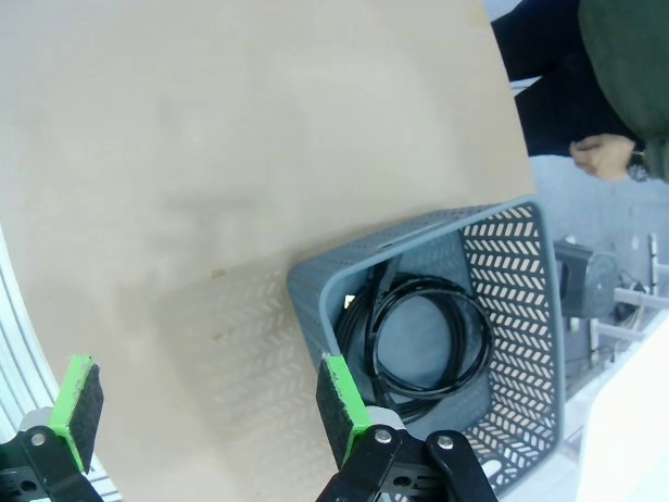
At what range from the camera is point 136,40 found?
29.9 cm

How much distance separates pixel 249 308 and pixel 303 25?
28.5cm

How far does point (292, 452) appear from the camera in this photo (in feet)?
1.259

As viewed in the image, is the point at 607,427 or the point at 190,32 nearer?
the point at 190,32

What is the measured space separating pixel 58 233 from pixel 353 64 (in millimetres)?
330

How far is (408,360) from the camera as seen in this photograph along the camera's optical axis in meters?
0.425

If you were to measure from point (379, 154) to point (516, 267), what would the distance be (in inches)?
7.14

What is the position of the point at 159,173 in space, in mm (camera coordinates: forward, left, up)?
(321, 155, 69)

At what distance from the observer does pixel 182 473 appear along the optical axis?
34.3 centimetres

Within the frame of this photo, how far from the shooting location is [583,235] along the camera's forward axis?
5.438 feet

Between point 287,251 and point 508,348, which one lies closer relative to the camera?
point 287,251

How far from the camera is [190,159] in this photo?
329 mm

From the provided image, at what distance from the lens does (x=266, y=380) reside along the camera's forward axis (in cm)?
36.8

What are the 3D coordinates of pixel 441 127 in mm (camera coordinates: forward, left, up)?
(415, -120, 138)

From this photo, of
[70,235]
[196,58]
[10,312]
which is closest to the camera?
[70,235]

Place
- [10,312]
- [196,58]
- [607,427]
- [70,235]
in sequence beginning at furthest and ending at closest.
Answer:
[607,427]
[10,312]
[196,58]
[70,235]

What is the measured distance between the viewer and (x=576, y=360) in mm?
1701

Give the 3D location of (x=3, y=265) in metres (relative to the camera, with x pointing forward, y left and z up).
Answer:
(0.283, 0.319, -0.013)

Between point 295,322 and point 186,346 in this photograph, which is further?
point 295,322

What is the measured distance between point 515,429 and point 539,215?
0.279 metres

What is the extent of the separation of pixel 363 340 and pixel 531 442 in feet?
0.818

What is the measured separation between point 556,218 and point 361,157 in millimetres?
1539

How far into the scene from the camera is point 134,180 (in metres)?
0.313
